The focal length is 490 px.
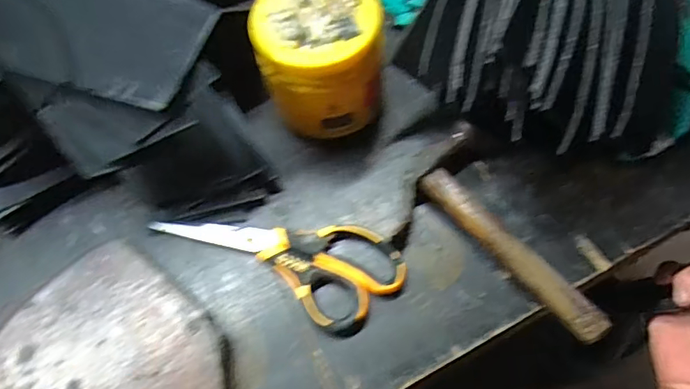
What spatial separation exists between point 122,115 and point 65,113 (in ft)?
0.132

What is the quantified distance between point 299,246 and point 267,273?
33mm

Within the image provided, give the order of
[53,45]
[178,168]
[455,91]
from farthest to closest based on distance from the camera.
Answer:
1. [178,168]
2. [455,91]
3. [53,45]

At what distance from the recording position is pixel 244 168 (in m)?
0.404

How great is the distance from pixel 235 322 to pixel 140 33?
204mm

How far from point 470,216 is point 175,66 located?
0.228 m

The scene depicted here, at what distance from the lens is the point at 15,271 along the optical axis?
40.4 cm

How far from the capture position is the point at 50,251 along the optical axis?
0.411 meters

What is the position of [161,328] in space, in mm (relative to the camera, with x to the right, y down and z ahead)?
(-130, 96, 349)

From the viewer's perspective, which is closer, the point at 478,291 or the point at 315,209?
the point at 478,291

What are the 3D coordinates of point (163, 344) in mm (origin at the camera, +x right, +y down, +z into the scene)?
(-127, 106, 342)

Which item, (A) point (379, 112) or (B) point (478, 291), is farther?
(A) point (379, 112)

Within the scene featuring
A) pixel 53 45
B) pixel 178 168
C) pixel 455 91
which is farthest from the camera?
pixel 178 168

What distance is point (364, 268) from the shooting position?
0.373 m

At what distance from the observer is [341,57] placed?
36.0 cm

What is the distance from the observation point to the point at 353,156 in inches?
17.06

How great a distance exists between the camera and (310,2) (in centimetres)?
37.5

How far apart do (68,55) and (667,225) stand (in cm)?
43.6

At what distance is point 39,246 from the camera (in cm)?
41.3

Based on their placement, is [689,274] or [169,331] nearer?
[169,331]

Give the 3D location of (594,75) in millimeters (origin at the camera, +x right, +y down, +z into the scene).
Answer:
(163, -76, 327)

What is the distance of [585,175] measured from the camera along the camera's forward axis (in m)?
0.396

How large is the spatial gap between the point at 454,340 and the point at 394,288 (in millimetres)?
57
